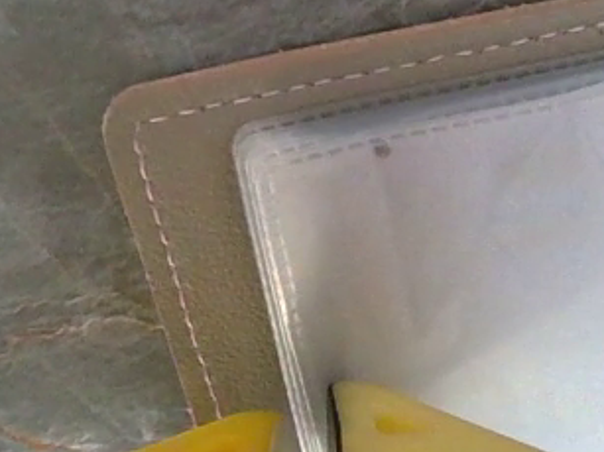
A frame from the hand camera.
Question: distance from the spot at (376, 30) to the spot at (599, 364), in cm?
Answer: about 5.1 centimeters

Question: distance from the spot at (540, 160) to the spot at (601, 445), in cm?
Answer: about 4.3 centimeters

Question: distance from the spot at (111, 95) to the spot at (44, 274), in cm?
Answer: about 2.5 centimeters

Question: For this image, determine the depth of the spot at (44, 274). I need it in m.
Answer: about 0.095 meters

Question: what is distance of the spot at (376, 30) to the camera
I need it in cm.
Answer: about 8.3 centimeters

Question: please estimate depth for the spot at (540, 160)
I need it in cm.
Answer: about 8.7 centimeters

